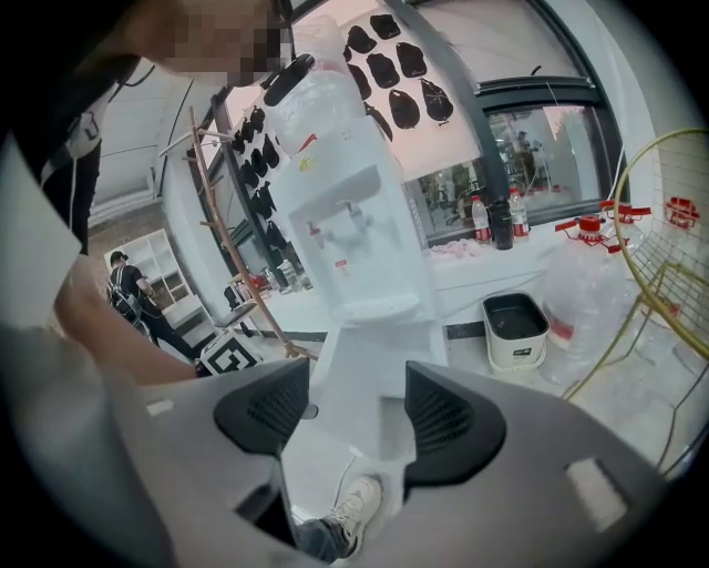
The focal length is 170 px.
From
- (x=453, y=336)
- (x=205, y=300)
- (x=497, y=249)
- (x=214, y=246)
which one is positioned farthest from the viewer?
(x=205, y=300)

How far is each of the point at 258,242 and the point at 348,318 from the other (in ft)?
4.399

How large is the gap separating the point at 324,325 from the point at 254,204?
1213 mm

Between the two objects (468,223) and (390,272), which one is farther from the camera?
(468,223)

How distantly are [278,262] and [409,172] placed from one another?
4.151 ft

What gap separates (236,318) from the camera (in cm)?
109.4

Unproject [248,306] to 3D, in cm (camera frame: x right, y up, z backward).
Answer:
(-90.1, -22.6, -123.2)

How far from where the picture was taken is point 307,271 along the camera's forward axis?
1.457 feet

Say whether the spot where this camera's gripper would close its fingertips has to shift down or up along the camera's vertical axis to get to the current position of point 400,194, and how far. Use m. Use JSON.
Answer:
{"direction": "up", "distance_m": 0.207}

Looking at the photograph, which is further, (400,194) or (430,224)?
(430,224)

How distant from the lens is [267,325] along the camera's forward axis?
1427 millimetres

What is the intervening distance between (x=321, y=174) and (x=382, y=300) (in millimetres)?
324

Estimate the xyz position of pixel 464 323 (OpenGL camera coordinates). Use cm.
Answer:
(48.7, -20.2, -68.2)

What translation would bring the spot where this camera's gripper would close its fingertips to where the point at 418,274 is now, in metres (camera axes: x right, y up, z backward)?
(0.132, 0.063, -0.232)

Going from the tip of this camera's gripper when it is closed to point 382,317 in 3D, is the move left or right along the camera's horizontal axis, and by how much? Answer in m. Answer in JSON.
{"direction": "right", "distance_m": 0.064}

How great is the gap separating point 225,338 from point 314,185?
1.074 feet

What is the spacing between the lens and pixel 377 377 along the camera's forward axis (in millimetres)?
591

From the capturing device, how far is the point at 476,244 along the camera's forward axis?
67.0 centimetres

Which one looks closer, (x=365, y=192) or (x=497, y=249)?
(x=365, y=192)

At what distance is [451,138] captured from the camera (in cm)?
63.3

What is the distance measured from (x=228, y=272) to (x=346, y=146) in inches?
90.75

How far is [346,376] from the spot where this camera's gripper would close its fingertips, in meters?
0.445

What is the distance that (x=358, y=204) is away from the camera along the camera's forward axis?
0.345m

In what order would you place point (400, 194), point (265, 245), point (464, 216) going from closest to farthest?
point (400, 194)
point (464, 216)
point (265, 245)

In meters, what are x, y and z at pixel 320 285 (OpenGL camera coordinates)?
(-0.103, -0.017, -0.453)

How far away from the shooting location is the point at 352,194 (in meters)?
0.328

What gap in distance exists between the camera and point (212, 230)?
1.698 m
